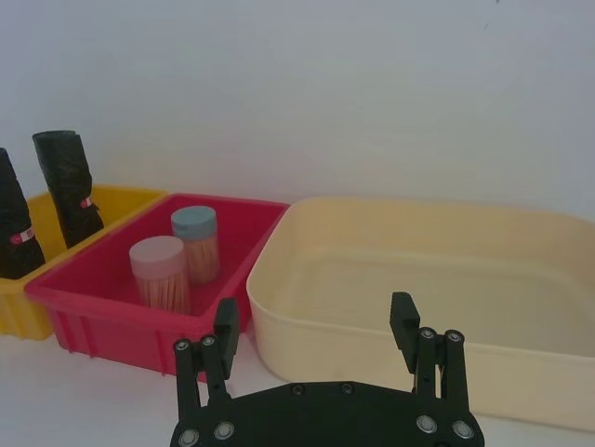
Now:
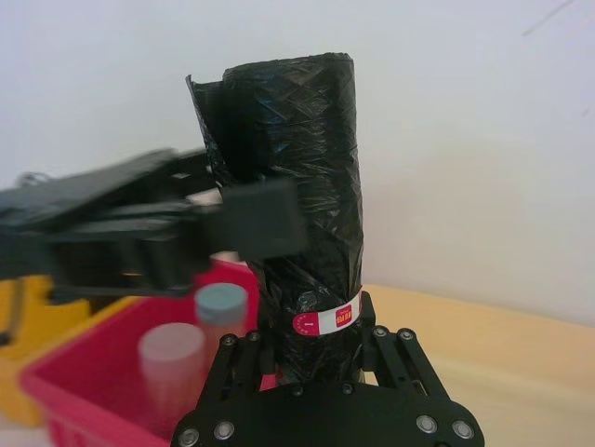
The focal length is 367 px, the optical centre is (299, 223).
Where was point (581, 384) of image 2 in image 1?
[482, 253]
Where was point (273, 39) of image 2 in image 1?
out of view
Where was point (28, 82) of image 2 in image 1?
out of view
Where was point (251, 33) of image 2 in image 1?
out of view
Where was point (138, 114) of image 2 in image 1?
[63, 50]
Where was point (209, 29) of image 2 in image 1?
out of view
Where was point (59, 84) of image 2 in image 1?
out of view
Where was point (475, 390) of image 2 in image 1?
[402, 268]
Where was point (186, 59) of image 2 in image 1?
out of view
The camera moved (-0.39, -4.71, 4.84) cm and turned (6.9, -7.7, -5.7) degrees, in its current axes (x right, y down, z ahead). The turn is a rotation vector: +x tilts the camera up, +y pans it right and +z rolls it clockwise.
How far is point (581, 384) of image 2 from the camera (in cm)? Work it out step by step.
Match in image 1: (482, 253)
Lens distortion: small
With the camera's turn undone = (482, 253) rotated by (-6.9, 7.7, 5.7) degrees = (547, 325)
Parallax in y = 325 - 384 = -59 px
Pixels from centre = 325 - 223 = 102 px
Depth = (focal length · move down - pixels from centre · move ahead) / parallax = (367 · (-4.71) - 102 · 4.84) / (-59) = (-1728.57 - 493.68) / (-59) = -2222.25 / (-59) = 37.7 cm
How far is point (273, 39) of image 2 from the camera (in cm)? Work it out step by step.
Match in image 1: out of view, so can't triangulate
Depth by eye ≈ 41.3 cm
